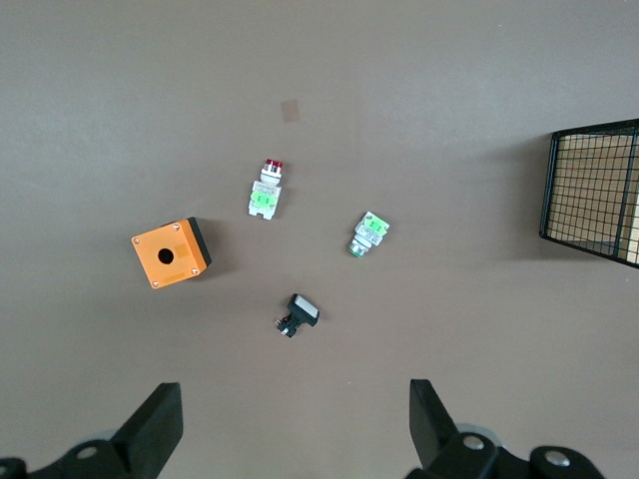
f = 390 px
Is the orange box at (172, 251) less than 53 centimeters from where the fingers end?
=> Yes
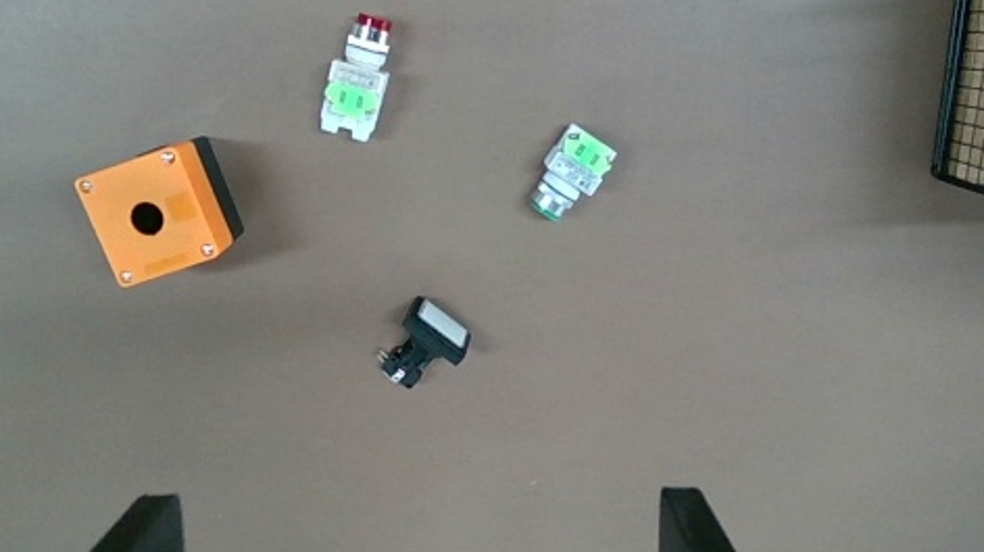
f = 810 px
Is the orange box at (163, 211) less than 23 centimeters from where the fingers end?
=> No
